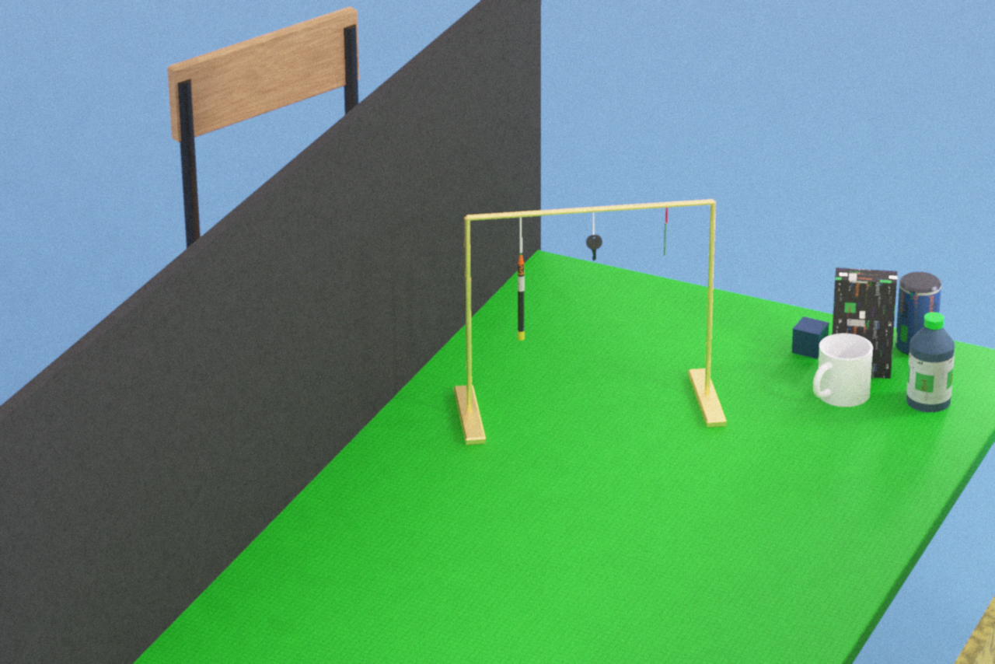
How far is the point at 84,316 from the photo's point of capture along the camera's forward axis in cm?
666.7

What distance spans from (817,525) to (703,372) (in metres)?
0.44

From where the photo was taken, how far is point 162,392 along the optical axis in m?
4.18

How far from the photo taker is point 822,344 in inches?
190.91

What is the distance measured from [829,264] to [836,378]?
80.47 inches

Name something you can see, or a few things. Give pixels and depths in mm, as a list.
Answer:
- bottle (930,366): 4788 mm
- pen (521,298): 4725 mm

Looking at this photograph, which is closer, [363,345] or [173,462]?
[173,462]

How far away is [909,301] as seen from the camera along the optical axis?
493.0 centimetres

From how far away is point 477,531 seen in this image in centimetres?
454.7

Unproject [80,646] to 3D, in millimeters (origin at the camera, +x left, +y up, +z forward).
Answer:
(547, -413, 4121)

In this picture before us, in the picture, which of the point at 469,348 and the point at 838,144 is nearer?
the point at 469,348

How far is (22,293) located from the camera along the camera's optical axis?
6.75m

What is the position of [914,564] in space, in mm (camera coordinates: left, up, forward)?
(-598, -333, 4507)

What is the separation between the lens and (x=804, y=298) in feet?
22.03

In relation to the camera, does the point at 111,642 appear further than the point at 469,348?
No

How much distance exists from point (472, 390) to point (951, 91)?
119.77 inches

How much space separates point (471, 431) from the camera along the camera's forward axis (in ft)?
15.63

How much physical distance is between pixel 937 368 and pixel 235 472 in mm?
1110
